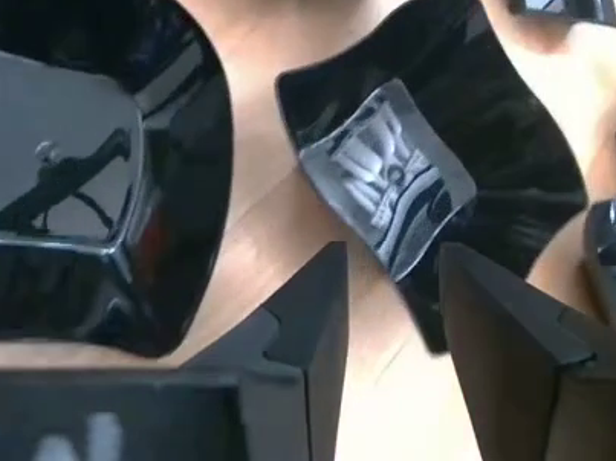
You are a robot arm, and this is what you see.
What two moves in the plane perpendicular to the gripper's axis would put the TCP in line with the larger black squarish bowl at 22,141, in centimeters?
Left 8.9 cm and up 2.3 cm.
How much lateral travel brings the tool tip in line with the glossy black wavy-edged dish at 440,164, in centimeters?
Right 2.5 cm.
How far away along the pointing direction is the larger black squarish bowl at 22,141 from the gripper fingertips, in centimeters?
2.3 cm.
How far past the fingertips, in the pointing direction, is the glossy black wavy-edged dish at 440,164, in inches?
2.7 in.
